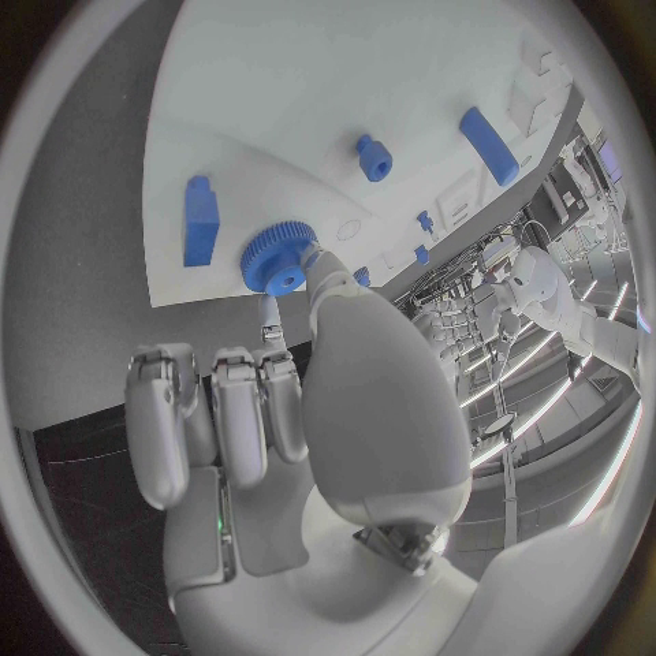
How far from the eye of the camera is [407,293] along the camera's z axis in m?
0.703

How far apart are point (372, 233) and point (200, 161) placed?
0.503ft

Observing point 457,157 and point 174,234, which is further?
point 457,157

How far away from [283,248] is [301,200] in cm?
2.8

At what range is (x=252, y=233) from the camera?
0.104 metres

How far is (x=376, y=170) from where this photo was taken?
0.067m

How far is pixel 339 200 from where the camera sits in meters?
0.112

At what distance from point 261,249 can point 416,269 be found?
1.403 feet

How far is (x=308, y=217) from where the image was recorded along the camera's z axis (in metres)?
0.115

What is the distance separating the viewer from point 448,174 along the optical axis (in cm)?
12.3

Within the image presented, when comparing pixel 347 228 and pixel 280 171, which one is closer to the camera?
pixel 280 171

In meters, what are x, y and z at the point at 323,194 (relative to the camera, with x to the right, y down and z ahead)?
(0.001, -0.066, 0.102)

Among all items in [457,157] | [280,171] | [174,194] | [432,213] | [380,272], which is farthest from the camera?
[380,272]

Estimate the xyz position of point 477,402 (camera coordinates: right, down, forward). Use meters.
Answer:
(3.792, 1.458, 3.392)

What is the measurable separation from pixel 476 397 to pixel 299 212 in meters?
5.230

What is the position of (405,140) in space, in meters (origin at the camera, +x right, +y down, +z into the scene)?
(0.042, -0.075, 0.068)

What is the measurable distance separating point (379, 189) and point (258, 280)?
9.9 cm

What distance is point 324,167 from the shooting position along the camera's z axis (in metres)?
0.071

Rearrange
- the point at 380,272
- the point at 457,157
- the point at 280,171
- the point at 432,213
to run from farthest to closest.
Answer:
the point at 380,272
the point at 432,213
the point at 457,157
the point at 280,171

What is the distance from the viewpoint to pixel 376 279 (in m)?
0.316

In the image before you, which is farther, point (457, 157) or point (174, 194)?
point (457, 157)

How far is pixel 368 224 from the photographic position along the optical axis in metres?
0.154

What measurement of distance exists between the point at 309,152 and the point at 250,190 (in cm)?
3.5
